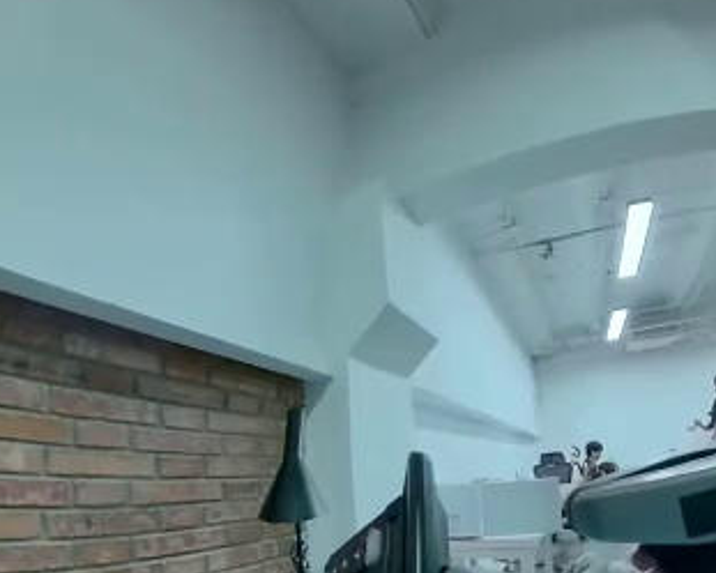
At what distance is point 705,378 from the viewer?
3484mm

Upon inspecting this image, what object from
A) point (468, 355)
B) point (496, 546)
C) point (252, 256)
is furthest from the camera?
point (468, 355)

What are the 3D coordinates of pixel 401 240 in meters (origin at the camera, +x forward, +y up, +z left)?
(1.297, 0.170, -0.155)

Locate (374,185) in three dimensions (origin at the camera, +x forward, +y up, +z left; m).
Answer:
(1.324, 0.372, -0.053)

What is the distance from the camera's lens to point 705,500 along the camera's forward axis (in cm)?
7.6

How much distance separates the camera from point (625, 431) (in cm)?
378.9

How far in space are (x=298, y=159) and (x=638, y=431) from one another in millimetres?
5414

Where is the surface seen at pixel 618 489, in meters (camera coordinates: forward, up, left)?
(0.105, -0.082, -0.112)

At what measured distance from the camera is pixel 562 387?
4.506 meters

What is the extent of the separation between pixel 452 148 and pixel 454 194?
0.578ft

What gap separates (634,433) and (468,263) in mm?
3732

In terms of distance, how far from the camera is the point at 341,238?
1.288 metres

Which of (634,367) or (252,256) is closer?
(252,256)

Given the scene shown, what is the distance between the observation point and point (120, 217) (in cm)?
67.6

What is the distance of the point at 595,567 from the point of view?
1.304 metres

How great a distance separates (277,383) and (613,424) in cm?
513.5

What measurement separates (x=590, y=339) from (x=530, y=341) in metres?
0.898

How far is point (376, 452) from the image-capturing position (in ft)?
3.340

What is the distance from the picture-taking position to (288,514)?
0.555 meters

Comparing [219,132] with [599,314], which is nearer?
[219,132]

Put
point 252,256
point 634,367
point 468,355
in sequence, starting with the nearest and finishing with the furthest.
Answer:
point 252,256 → point 468,355 → point 634,367

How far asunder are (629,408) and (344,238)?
5.082m

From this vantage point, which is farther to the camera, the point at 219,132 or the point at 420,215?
the point at 420,215
